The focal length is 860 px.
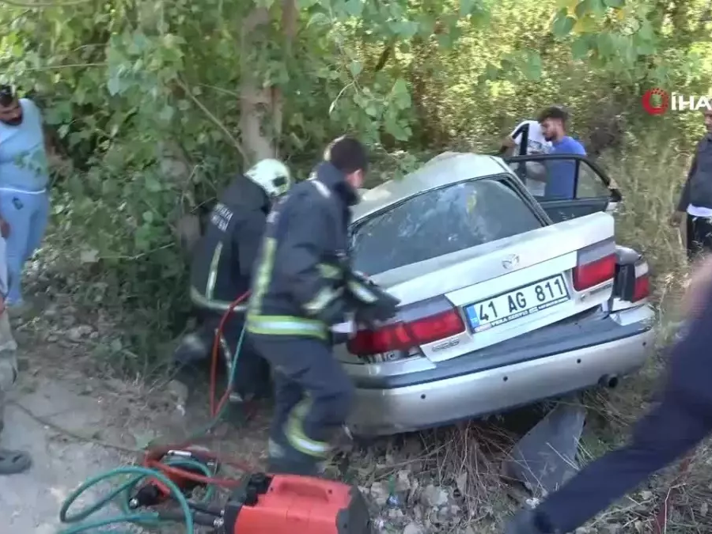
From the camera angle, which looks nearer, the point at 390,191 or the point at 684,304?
the point at 684,304

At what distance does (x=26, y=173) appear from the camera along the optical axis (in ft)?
17.3

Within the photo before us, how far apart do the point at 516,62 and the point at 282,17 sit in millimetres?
1436

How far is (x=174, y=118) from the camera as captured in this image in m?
5.16

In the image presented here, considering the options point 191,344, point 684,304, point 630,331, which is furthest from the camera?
point 191,344

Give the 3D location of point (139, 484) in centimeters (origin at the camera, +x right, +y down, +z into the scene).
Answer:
(-100, 101, 395)

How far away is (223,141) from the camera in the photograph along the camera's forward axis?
563 centimetres

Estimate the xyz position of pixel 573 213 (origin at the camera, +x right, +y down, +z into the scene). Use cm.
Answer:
(138, -34, 544)

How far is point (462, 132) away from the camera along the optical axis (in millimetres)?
9880

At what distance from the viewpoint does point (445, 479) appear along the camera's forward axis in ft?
13.7

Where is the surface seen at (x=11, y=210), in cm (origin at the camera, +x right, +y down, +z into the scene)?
(-213, -35, 526)

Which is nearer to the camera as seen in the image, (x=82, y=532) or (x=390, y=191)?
(x=82, y=532)

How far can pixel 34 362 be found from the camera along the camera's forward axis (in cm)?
511

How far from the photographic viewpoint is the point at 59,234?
642 centimetres

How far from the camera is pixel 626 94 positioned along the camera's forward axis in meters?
10.8

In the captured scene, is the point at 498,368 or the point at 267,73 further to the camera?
the point at 267,73

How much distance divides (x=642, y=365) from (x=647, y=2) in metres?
2.93

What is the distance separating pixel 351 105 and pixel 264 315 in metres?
1.81

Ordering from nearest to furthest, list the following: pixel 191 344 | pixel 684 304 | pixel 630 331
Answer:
pixel 684 304 < pixel 630 331 < pixel 191 344

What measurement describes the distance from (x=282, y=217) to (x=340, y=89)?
199cm

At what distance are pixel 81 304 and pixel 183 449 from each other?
2.13m

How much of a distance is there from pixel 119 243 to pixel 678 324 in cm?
344

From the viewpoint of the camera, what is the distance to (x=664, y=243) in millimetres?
6583
